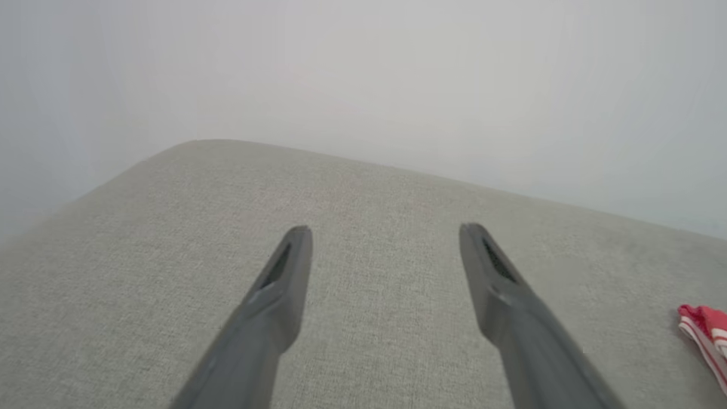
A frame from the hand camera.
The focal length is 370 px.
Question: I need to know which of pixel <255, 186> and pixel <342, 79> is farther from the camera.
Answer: Pixel <342, 79>

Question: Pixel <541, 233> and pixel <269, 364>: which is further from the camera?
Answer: Pixel <541, 233>

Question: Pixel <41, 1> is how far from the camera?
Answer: 603 mm

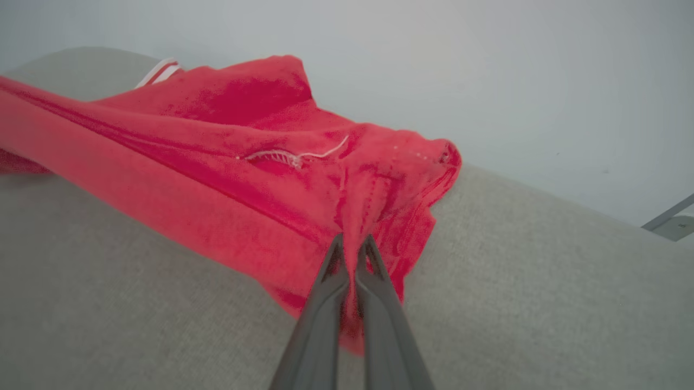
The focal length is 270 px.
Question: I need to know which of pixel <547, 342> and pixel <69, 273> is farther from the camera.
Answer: Pixel <69, 273>

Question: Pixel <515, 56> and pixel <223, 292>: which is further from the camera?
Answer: Pixel <515, 56>

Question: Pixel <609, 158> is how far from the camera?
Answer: 358 mm

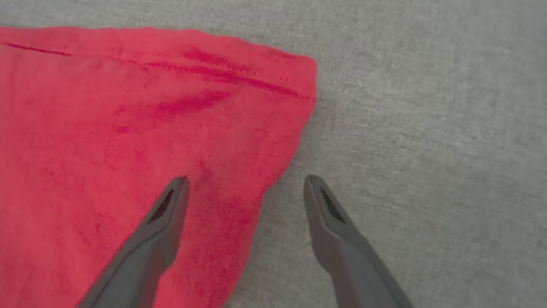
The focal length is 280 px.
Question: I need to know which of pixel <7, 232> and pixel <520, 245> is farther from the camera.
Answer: Pixel <7, 232>

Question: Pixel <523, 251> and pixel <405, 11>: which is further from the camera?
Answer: Pixel <405, 11>

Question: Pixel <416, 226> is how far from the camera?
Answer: 107 mm

